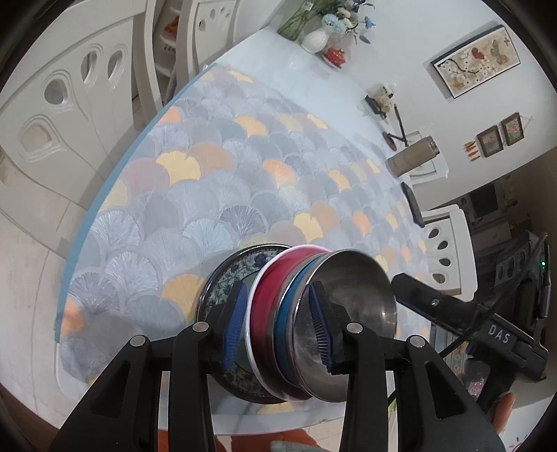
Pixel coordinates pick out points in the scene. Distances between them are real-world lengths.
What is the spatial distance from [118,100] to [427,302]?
0.48 m

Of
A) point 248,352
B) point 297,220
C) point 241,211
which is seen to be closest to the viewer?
point 248,352

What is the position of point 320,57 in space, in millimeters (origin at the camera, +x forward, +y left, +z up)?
(716, -204, 794)

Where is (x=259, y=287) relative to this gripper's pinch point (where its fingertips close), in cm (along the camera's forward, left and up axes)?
(0.7, 1.0, -0.2)

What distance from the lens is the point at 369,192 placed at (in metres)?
0.44

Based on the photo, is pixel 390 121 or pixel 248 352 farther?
pixel 390 121

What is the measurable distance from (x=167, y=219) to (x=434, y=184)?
1783 mm

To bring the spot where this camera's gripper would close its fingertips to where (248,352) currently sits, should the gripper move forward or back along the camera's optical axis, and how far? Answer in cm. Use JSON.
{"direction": "back", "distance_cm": 1.8}

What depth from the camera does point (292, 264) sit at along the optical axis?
150 millimetres

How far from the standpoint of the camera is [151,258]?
17.9 centimetres

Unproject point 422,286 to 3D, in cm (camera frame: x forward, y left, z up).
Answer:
(12.6, -10.7, -4.0)

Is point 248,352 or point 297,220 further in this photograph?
point 297,220

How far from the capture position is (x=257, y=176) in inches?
11.02

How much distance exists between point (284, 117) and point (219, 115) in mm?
137

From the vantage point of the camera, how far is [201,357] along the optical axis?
2.56 inches

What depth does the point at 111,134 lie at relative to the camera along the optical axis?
256 millimetres

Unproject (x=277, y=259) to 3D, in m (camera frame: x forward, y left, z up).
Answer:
(0.159, -0.001, -0.021)

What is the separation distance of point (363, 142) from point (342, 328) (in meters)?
0.61

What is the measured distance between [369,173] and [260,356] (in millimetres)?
480

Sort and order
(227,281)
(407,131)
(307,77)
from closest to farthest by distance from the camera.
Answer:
(227,281)
(307,77)
(407,131)

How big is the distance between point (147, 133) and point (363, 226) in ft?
1.27

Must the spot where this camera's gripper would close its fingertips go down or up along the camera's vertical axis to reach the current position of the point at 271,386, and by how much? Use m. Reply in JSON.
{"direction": "down", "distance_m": 0.063}

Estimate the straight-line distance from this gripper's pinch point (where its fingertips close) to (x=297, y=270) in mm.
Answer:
19

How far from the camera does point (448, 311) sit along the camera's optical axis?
98mm

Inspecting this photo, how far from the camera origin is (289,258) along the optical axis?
0.522ft

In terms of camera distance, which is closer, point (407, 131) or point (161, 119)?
point (161, 119)

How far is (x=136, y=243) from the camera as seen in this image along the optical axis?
17.4 centimetres
